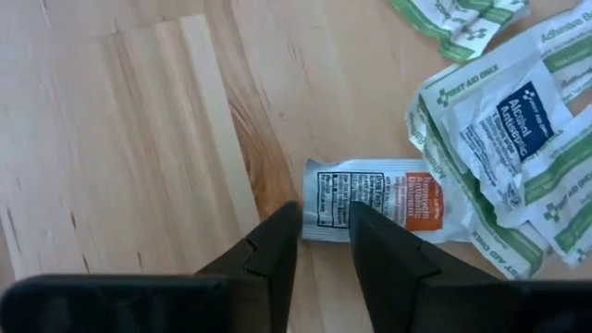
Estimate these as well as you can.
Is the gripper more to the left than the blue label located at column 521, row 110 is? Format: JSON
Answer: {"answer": true}
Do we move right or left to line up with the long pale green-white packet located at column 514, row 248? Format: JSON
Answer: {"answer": "right"}
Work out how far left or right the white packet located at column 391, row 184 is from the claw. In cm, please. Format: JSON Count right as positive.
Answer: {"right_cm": 1.7}
